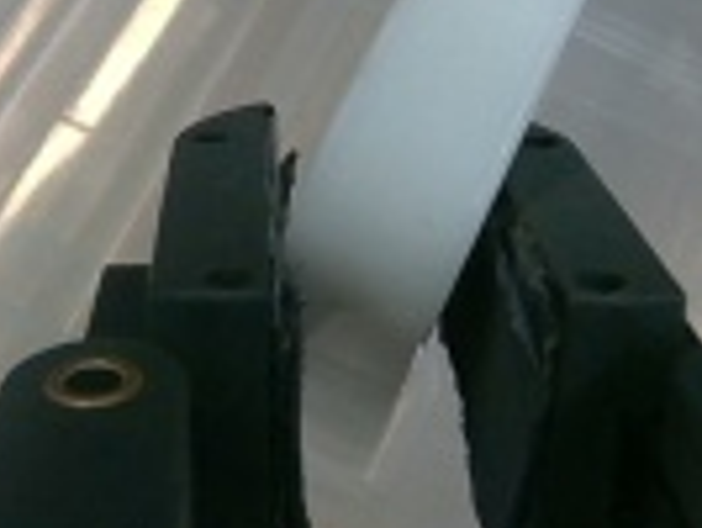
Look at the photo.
Prompt: camera to the spot at pixel (129, 229) distance pls
(a) 18 centimetres
(b) 31 centimetres
Response: (b) 31 centimetres

Prompt: Straight-line distance, the spot at pixel (551, 388) to the spot at pixel (277, 366)?
(a) 4 centimetres
(b) 2 centimetres
Response: (b) 2 centimetres

Prompt: I want to know how far the spot at pixel (18, 493) is from the camera. A rough figure will do.
Response: 7 centimetres

